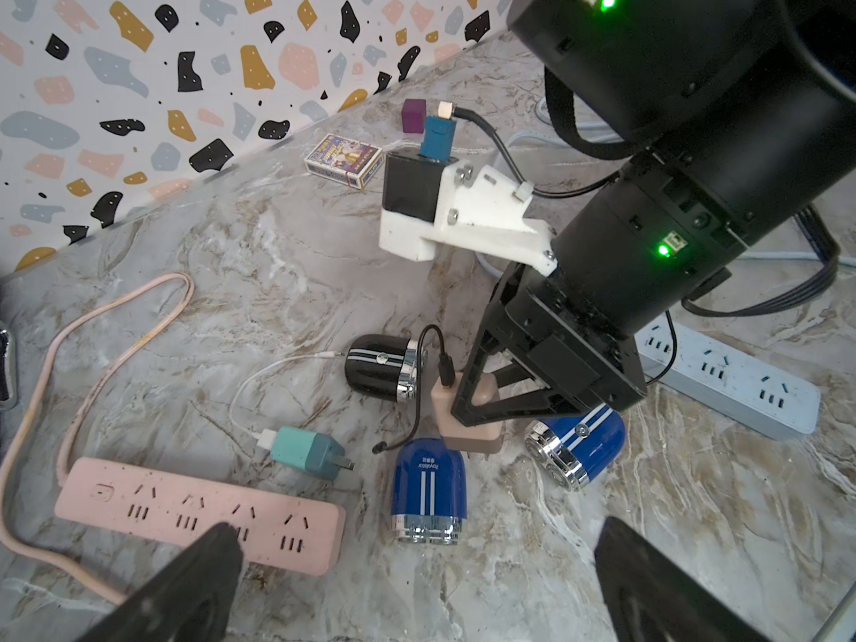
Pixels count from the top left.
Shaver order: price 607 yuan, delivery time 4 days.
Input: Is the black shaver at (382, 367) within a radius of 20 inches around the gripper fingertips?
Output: yes
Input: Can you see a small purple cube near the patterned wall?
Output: Yes, there is a small purple cube on the surface near the wall.
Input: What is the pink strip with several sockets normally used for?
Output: It is normally used to plug several electrical devices into power at once.
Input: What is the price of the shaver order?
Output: 607 yuan.
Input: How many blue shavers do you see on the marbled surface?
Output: There are two blue shavers.
